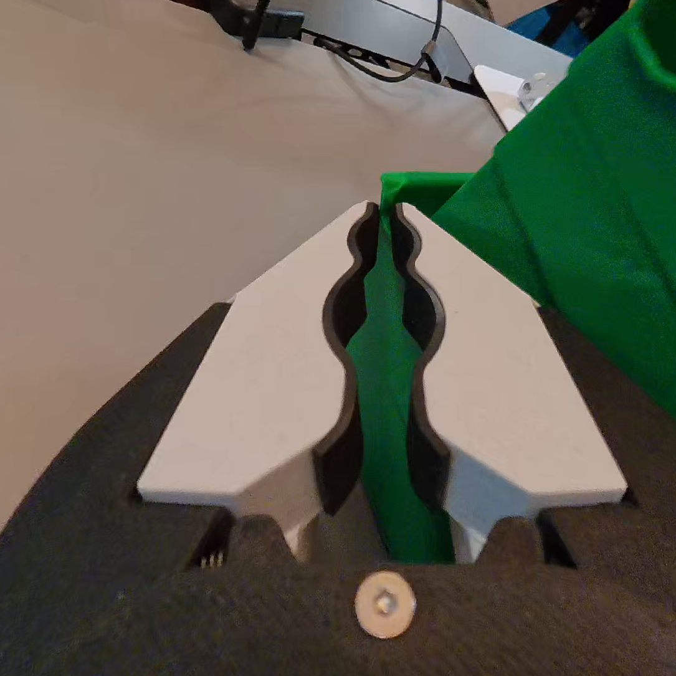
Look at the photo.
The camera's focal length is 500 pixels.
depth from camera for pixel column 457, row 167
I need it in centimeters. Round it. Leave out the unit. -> 35
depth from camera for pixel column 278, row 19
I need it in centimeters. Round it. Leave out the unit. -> 31
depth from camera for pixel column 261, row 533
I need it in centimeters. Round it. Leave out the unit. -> 6
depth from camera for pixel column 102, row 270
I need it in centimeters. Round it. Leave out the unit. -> 20
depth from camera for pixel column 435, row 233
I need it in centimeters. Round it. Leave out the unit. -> 11
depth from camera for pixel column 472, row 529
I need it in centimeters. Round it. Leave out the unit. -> 8
